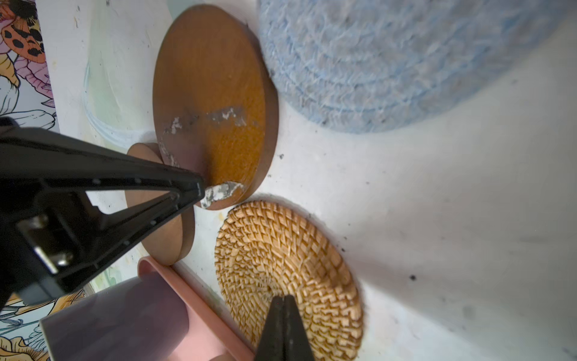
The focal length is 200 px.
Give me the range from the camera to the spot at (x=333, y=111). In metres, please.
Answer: 0.082
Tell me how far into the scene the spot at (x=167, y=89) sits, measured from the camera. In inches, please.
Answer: 5.4
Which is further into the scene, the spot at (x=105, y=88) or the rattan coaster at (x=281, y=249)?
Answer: spot at (x=105, y=88)
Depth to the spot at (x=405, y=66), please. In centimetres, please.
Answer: 6.7
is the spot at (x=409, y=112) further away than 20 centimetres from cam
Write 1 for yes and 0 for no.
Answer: 0
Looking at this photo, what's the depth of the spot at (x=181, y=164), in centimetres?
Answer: 14.4
